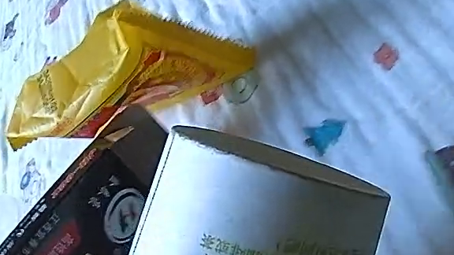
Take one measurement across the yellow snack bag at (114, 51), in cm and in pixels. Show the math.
Real size ≈ 4.3 cm
Edge pixels: (99, 13), (136, 106)
Size in pixels = √((136 − 99)² + (106 − 13)²) = 100 px
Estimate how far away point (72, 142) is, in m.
0.30
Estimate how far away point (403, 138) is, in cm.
17.7
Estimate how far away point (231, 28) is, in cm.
25.9
